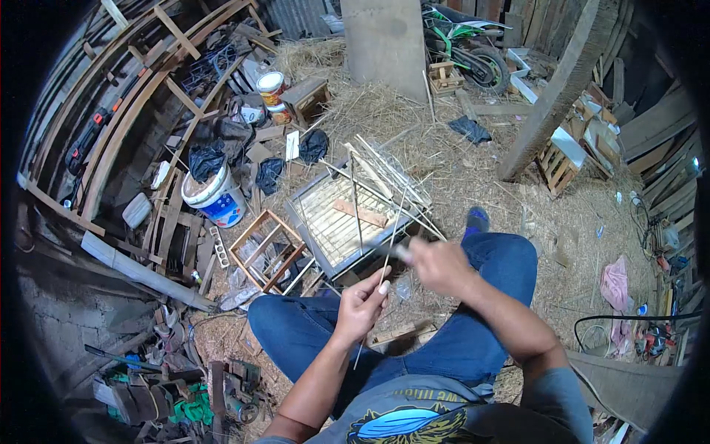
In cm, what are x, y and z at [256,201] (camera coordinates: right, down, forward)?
(-62.6, -16.0, 122.2)

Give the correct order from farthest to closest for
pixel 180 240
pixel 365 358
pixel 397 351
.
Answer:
pixel 180 240 > pixel 397 351 > pixel 365 358

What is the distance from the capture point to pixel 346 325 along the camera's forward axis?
35.1cm

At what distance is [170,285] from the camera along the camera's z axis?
82.1 centimetres

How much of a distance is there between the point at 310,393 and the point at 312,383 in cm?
2.4

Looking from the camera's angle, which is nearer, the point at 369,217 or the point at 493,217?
the point at 369,217

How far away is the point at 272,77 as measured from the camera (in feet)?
3.744

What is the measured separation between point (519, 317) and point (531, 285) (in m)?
0.159

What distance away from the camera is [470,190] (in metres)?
1.019

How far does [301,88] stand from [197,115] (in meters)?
0.663

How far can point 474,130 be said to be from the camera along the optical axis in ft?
3.624

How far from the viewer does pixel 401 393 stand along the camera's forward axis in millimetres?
335

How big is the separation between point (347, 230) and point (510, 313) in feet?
1.714

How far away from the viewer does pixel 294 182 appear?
119.7 centimetres

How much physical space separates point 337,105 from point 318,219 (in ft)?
2.988

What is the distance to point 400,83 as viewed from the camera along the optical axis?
1226mm

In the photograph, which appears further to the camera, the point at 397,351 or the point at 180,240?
the point at 180,240

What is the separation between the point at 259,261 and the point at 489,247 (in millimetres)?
1013

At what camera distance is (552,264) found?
79.8cm

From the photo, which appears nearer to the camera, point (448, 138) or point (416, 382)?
point (416, 382)

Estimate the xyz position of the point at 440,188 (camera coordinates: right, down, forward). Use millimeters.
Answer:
(384, -199, 1080)

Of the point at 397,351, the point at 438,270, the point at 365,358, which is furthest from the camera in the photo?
the point at 397,351

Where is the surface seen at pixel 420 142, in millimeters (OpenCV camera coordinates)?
(313, -477, 1169)
